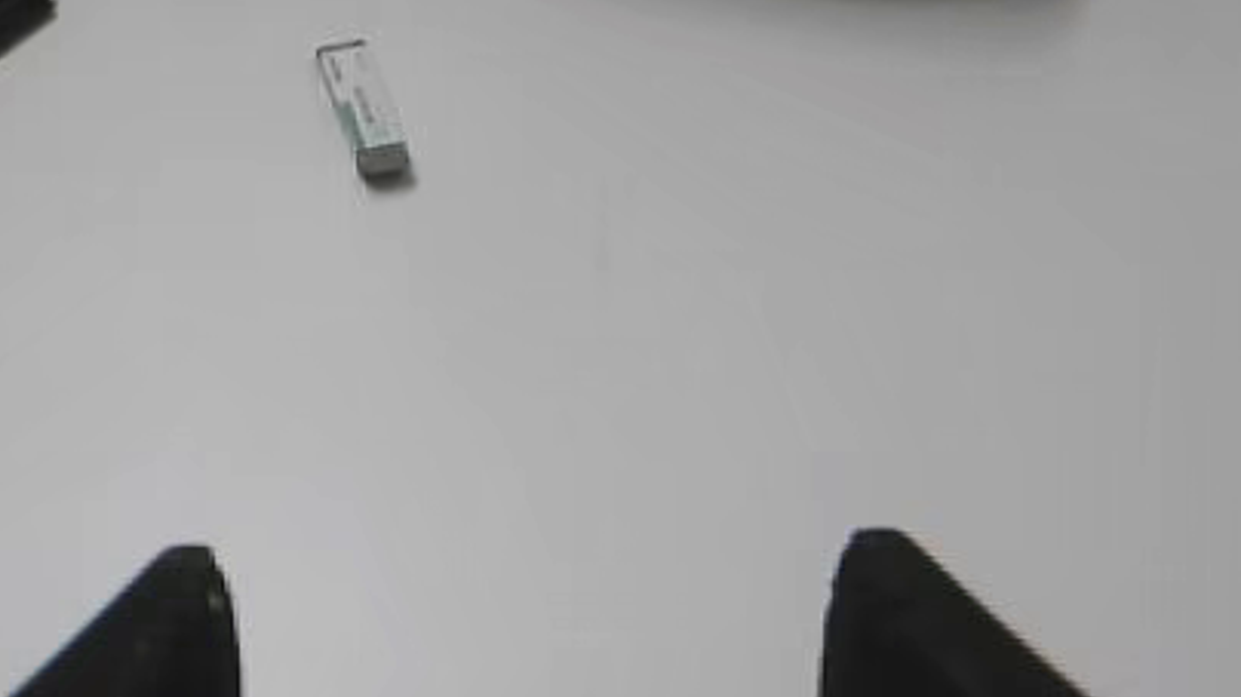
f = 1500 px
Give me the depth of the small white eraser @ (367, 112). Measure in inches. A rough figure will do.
18in

